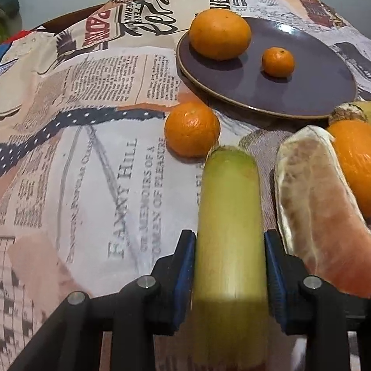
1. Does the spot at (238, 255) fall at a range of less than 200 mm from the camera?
Yes
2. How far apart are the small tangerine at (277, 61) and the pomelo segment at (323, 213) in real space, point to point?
Around 161 mm
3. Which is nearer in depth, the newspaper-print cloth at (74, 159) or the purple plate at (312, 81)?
The newspaper-print cloth
